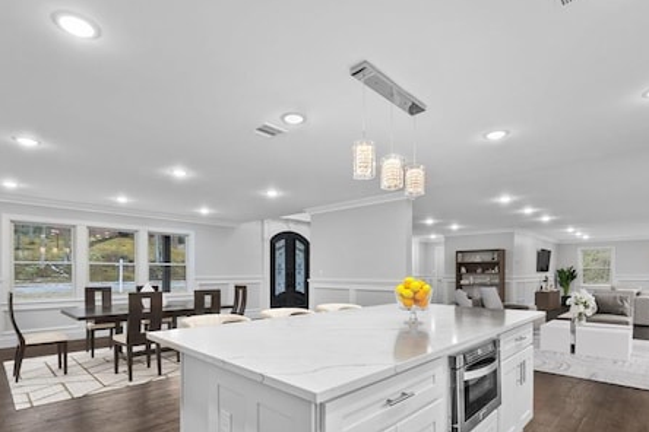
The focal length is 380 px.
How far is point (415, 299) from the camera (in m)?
2.61
